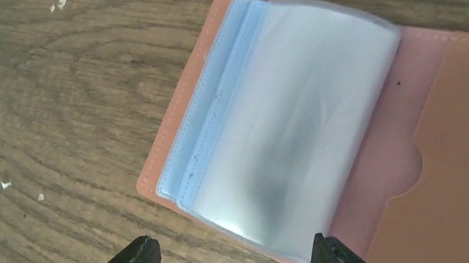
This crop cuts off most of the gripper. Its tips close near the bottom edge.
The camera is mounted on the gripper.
Prompt: The salmon card holder at (326, 118) — left of the gripper or not?
Response: No.

Prompt: Robot, how far forward along the approach axis is the salmon card holder at (326, 118) from your fingertips?
Response: 5.2 cm.

Prompt: State the up/down offset of the salmon card holder at (326, 118) from the gripper's pointing line in the end effector's frame.
Response: Up 1.9 cm.

